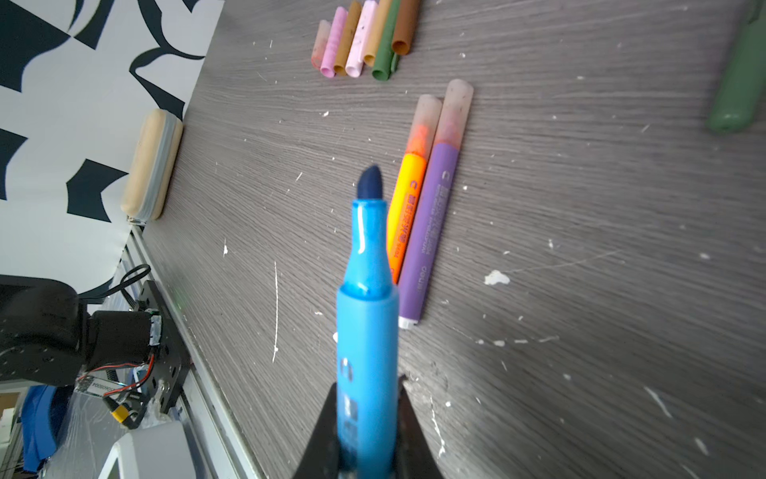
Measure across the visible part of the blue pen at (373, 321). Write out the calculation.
Real size ~ 1.3 cm
Opposite edges: (336, 321), (397, 322)
Apparent size = sqrt((397 - 336)**2 + (322 - 321)**2) = 61 px
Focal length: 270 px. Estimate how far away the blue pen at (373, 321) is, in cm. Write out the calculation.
Distance from the camera = focal length * real size / apparent size = 270 * 1.3 / 61 = 5.8 cm
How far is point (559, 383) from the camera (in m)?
0.110
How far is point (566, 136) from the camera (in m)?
0.127
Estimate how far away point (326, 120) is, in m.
0.239
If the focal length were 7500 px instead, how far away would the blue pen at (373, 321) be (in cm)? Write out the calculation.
Distance from the camera = focal length * real size / apparent size = 7500 * 1.3 / 61 = 159.8 cm
